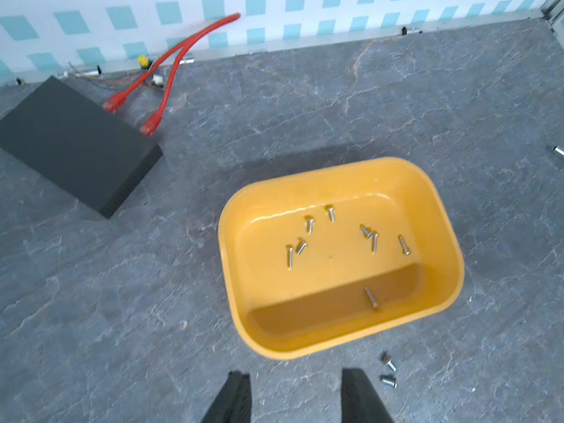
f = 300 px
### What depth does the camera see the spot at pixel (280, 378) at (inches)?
The spot at pixel (280, 378) sits about 12.2 in away.

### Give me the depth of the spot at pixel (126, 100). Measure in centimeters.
About 40.4 cm.

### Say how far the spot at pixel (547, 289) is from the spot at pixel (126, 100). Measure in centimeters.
60.3 cm or so.

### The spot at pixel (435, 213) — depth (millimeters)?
Its depth is about 329 mm.

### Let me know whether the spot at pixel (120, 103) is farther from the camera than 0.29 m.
yes

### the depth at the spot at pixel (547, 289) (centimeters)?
It's about 37.4 cm away.

